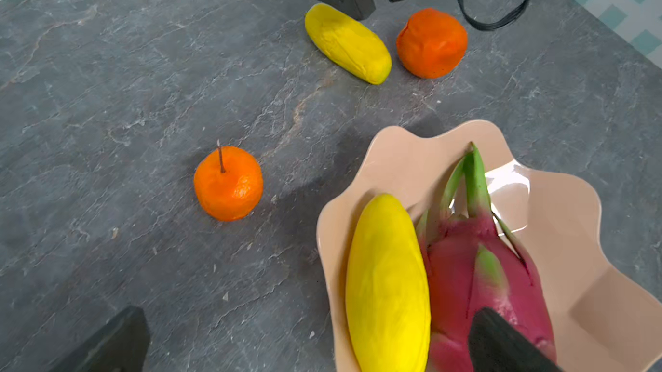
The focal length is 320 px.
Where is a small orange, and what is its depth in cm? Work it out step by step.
Position in the image: (228, 176)
Opposite edges: (202, 160), (255, 206)
Span in the image = √((255 - 202)² + (206 - 160)²) = 70 px
True span ≈ 5.9 cm
Depth = focal length × true span / span in the image = 320 × 5.9 / 70 = 27.0 cm
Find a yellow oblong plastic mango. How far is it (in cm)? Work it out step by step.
Position in the image: (353, 47)
Opposite edges: (306, 15), (389, 70)
Span in the image = √((389 - 306)² + (70 - 15)²) = 100 px
True span ≈ 11.9 cm
Depth = focal length × true span / span in the image = 320 × 11.9 / 100 = 38.1 cm
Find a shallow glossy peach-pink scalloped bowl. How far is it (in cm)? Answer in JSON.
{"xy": [614, 326], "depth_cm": 24.0}
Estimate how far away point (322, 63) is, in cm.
40.4
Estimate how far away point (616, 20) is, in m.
0.53
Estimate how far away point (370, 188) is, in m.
0.28
